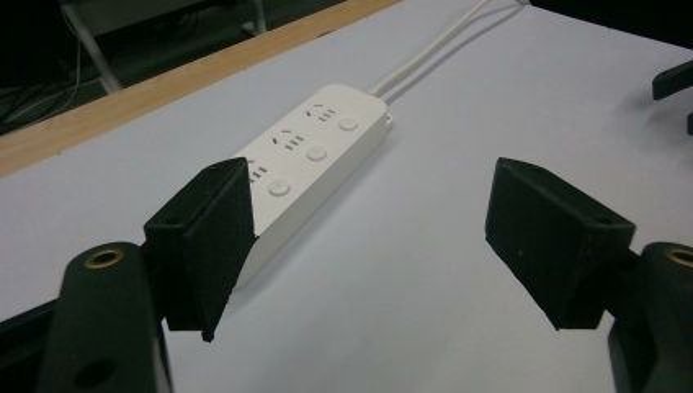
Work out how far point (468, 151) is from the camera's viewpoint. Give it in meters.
0.320
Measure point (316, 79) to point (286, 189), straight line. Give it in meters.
0.197
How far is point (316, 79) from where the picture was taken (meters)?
0.398
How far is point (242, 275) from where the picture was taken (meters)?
0.232
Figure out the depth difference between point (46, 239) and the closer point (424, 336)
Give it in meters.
0.049
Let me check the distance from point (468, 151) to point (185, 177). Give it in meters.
0.249
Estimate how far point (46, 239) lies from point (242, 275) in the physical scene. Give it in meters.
0.161
